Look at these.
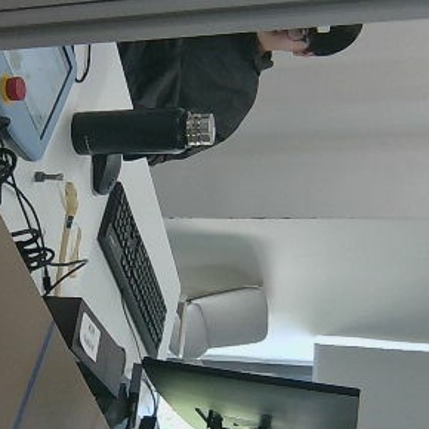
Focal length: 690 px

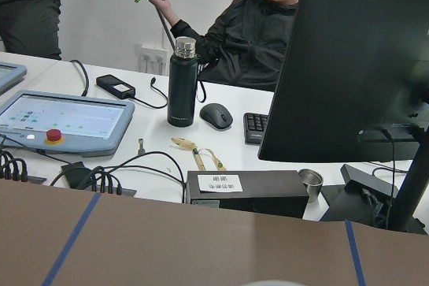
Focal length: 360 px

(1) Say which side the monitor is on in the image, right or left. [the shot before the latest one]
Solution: right
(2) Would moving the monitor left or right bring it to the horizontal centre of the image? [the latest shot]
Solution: left
